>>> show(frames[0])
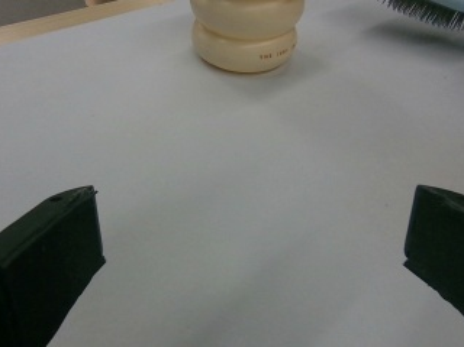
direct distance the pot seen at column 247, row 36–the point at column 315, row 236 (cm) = 17.9
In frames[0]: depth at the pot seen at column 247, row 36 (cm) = 27.0
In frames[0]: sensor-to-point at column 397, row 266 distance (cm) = 17.8
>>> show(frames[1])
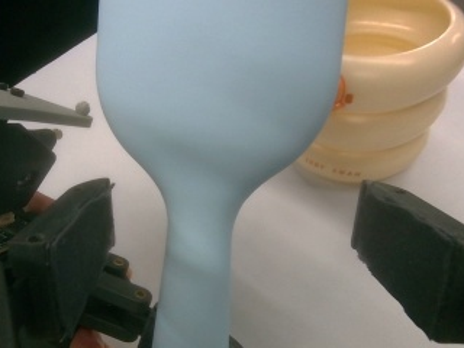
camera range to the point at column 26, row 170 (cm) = 11.3
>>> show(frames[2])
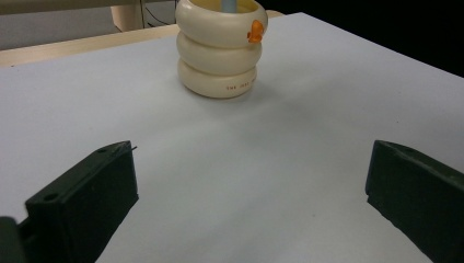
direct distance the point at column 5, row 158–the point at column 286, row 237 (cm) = 24.6
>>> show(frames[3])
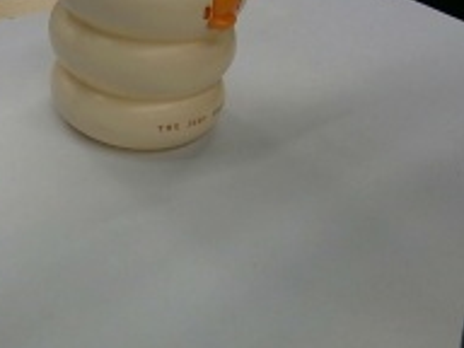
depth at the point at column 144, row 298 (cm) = 22.0
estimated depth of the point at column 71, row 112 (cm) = 28.9
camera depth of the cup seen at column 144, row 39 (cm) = 25.8
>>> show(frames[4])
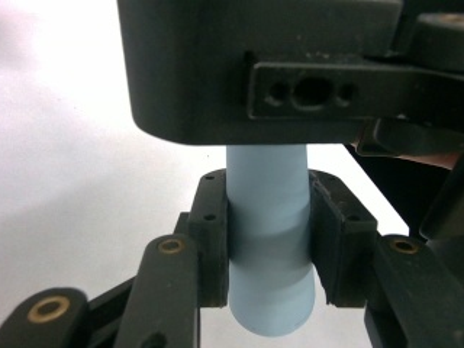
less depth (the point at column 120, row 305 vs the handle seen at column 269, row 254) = point at column 120, row 305
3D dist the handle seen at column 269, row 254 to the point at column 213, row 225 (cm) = 2.5
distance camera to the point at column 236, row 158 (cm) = 10.4
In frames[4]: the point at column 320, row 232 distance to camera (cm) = 10.6
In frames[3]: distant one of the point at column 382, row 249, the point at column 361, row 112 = point at column 361, row 112
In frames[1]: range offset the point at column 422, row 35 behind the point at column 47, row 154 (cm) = 8.3
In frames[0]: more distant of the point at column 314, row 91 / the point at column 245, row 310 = point at column 314, row 91
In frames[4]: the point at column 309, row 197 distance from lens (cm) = 11.2
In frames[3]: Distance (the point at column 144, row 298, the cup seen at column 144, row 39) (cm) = 12.4
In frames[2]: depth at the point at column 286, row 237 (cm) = 18.3
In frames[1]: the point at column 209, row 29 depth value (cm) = 7.1
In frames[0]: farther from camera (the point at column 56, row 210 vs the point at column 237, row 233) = point at column 237, row 233
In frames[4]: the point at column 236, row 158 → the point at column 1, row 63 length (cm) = 13.2
